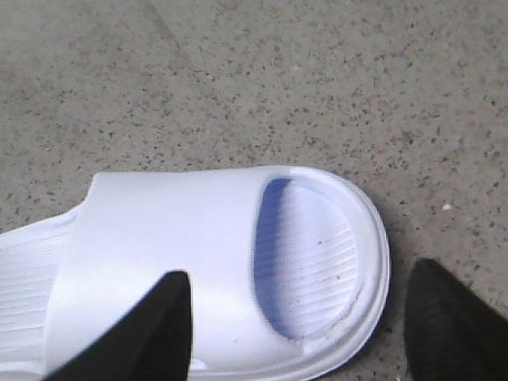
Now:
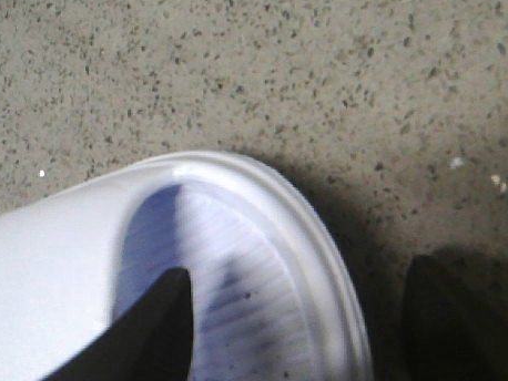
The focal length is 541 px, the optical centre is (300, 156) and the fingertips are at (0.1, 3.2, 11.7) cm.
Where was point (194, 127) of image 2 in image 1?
[291, 162]
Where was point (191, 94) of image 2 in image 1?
[294, 143]
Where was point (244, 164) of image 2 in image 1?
[333, 175]
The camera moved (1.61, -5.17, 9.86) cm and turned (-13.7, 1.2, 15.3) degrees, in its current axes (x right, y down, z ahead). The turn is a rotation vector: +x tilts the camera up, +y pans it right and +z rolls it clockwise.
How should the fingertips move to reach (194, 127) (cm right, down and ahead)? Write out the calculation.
Match in image 1: (291, 162)
Lens distortion: small
Corrected for the turn = (291, 162) rotated by (13.7, -1.2, -15.3) degrees = (264, 36)
Disparity in y = 36 - 127 = -91 px
Pixels from centre = 36 - 156 = -120 px
Depth = (focal length × move down - pixels from centre × move ahead) / disparity = (541 × (-5.17) - (-120) × 9.86) / (-91) = (-2796.97 - (-1183.2)) / (-91) = -1613.77 / (-91) = 17.7 cm
Right of the camera = (x - centre x) × depth / focal length = (194 - 300) × 17.7 / 541 = -3.5 cm
Down from the camera = (y - centre y) × depth / focal length = (127 - 156) × 17.7 / 541 = -0.9 cm
Offset = (right, down, depth) - fingertips = (-3.5, -0.9, 17.7) - (0.1, 3.2, 11.7) = (-3.6, -4.1, 6.0) cm
If I closed now, would that point be between the fingertips? no
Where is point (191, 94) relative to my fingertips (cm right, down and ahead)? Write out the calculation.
Match in image 1: (294, 143)
Lens distortion: small
Corrected for the turn = (294, 143) rotated by (13.7, -1.2, -15.3) degrees = (261, 16)
Disparity in y = 16 - 94 = -78 px
Pixels from centre = 16 - 156 = -140 px
Depth = (focal length × move down - pixels from centre × move ahead) / disparity = (541 × (-5.17) - (-140) × 9.86) / (-78) = (-2796.97 - (-1380.4)) / (-78) = -1416.57 / (-78) = 18.2 cm
Right of the camera = (x - centre x) × depth / focal length = (191 - 300) × 18.2 / 541 = -3.7 cm
Down from the camera = (y - centre y) × depth / focal length = (94 - 156) × 18.2 / 541 = -2.1 cm
Offset = (right, down, depth) - fingertips = (-3.7, -2.1, 18.2) - (0.1, 3.2, 11.7) = (-3.8, -5.3, 6.5) cm
If I closed now, would that point be between the fingertips? no
